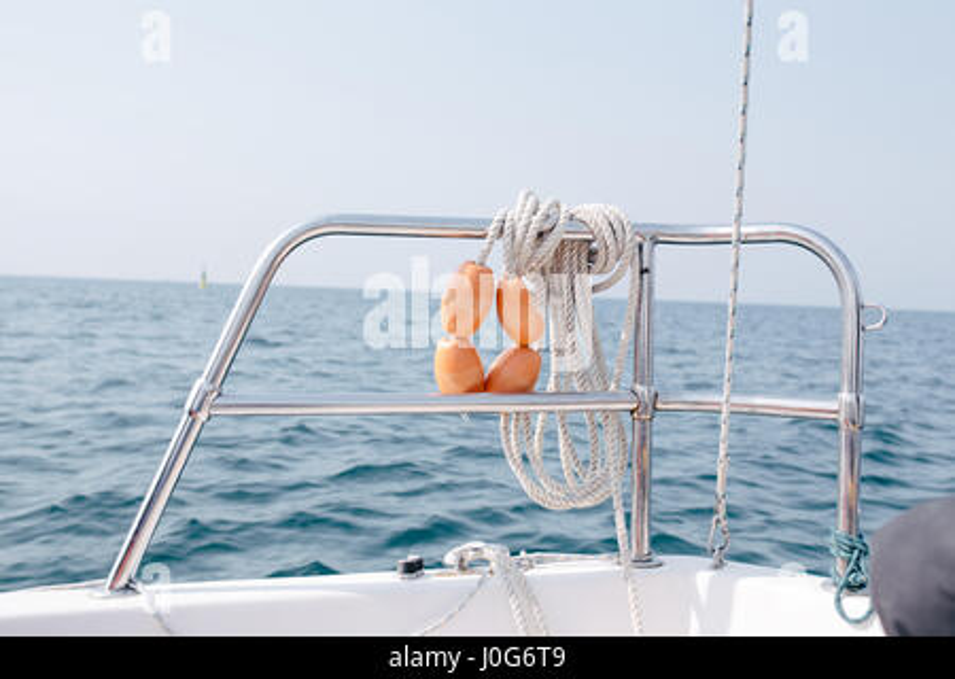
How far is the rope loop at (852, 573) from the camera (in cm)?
131.6
